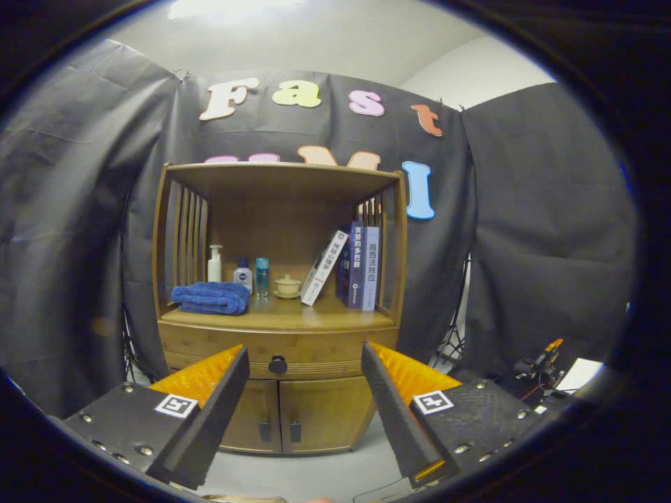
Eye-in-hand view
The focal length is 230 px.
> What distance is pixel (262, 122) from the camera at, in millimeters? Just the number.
864
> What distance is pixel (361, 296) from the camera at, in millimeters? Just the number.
629
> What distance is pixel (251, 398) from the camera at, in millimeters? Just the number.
412
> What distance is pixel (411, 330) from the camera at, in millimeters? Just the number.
1042
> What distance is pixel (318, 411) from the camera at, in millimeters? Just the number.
451
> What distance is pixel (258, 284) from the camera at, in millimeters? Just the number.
715
